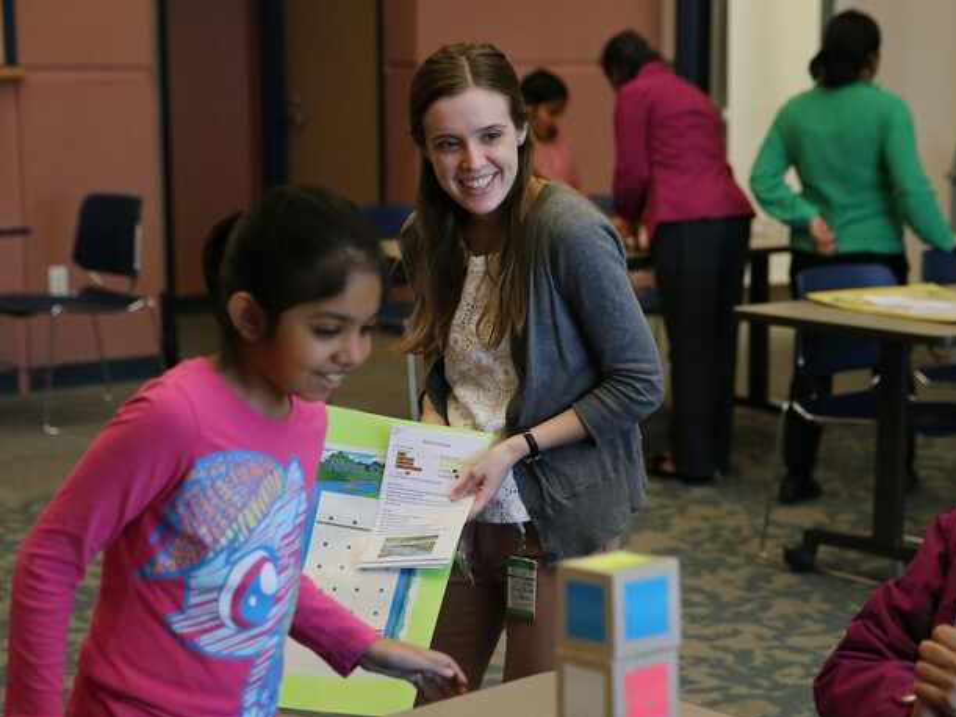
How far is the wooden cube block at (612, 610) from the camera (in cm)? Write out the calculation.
Opposite edges: (559, 603), (681, 603)
True span: about 9.7 cm
Span in the image = 681 - 559 = 122 px
Focal length: about 1910 px
Depth = focal length * true span / span in the image = 1910 * 9.7 / 122 = 151.9 cm
